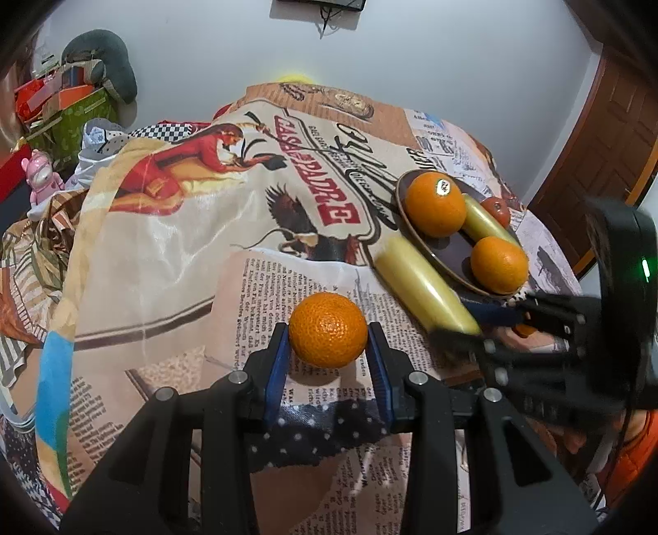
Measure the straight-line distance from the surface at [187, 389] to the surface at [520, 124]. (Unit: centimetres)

Close to 208.7 centimetres.

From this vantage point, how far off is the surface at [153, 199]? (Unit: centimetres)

It's about 17.0 centimetres away.

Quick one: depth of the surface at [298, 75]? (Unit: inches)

38.0 inches.

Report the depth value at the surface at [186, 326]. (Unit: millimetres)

Estimated at 146 millimetres.

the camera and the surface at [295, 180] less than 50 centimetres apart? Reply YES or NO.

YES.

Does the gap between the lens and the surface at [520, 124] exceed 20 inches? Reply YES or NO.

YES.

